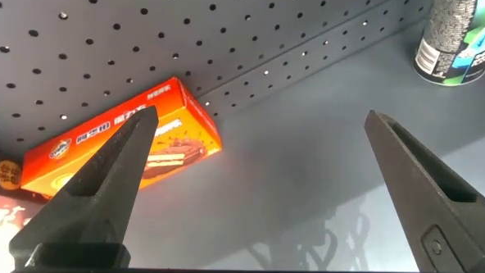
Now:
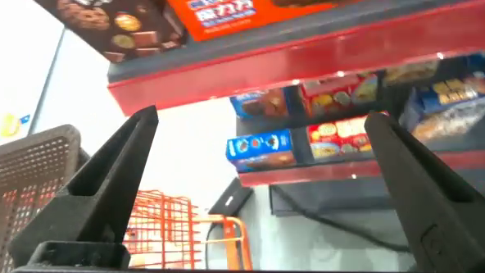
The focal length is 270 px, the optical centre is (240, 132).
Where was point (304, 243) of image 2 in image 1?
out of view
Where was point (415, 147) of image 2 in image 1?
on the gripper
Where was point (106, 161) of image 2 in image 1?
on the gripper
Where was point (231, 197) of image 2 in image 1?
out of view
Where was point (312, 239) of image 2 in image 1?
out of view
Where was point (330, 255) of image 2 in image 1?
out of view
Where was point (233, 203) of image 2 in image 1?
out of view
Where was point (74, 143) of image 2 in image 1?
out of view
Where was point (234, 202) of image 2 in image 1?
out of view
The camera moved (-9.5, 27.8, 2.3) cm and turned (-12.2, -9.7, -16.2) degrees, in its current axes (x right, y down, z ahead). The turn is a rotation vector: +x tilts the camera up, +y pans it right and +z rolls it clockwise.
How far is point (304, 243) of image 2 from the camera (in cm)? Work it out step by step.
Same point in image 1: out of view, so can't triangulate
Estimated depth ≈ 97.5 cm
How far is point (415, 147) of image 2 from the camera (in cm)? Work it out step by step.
Same point in image 1: it moves with the camera, so can't triangulate
Estimated depth ≈ 9.8 cm
